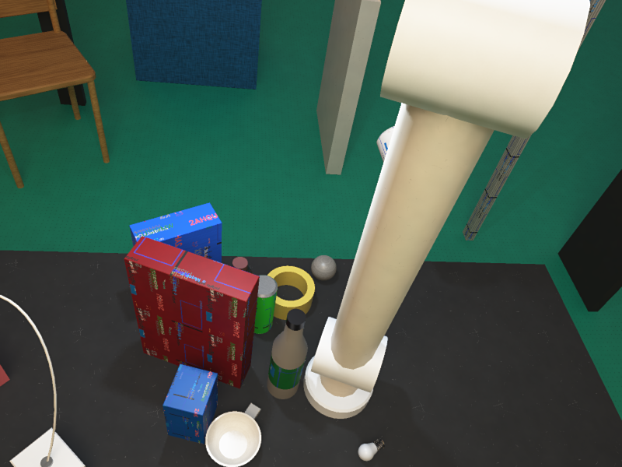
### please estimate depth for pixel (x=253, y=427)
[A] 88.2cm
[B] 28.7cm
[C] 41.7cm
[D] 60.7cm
[A] 88.2cm

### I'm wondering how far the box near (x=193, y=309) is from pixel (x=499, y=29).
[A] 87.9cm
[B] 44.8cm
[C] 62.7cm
[C] 62.7cm

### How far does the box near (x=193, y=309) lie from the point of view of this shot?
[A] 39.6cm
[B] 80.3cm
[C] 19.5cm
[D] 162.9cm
[B] 80.3cm

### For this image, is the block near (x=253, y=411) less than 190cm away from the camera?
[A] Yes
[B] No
[A] Yes

